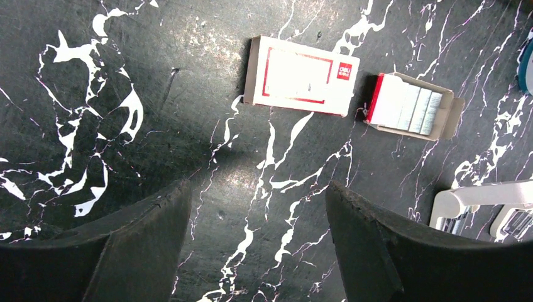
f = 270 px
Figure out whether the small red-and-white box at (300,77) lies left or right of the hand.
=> Looks like right.
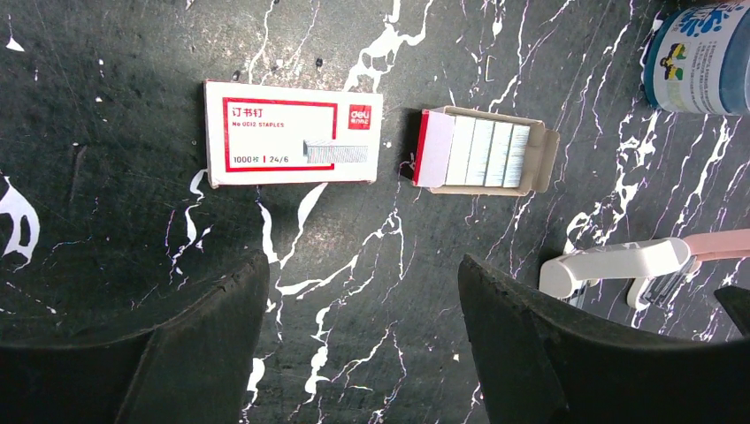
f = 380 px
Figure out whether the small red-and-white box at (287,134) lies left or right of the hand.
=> Looks like left.
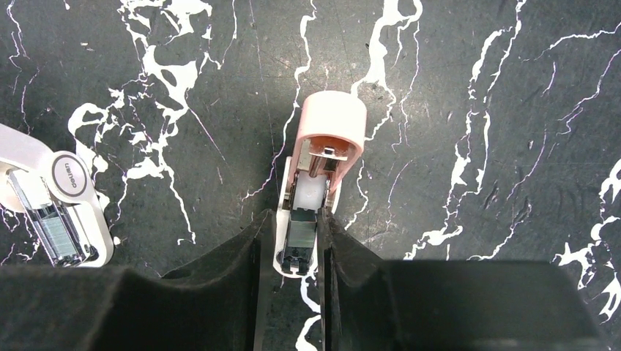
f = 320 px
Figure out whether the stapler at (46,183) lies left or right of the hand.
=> Looks like left.
